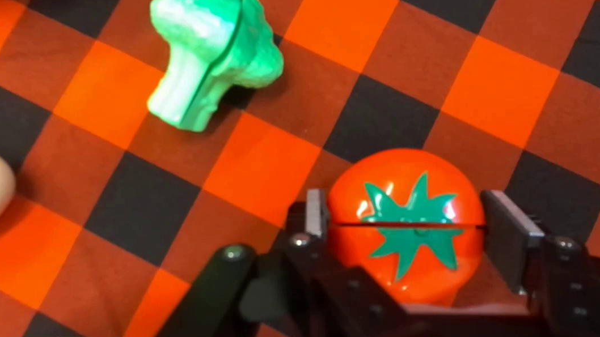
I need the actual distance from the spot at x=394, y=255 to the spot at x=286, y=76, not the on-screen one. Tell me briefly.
Measured point to point, the spot at x=394, y=255 and the spot at x=286, y=76 are 10 centimetres apart.

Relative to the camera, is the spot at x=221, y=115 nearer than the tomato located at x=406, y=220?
No.

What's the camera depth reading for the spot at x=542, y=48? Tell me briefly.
The distance between the lens and the spot at x=542, y=48 is 19 centimetres.

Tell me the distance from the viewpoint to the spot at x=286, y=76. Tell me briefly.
In camera coordinates, the spot at x=286, y=76 has a depth of 20 centimetres.

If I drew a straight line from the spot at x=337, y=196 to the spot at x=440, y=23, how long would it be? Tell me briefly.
The real-world distance between the spot at x=337, y=196 and the spot at x=440, y=23 is approximately 10 centimetres.

